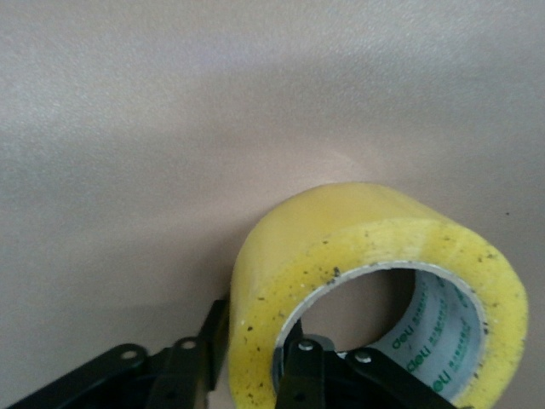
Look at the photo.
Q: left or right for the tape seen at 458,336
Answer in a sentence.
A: The lateral correction needed for the tape seen at 458,336 is to the right.
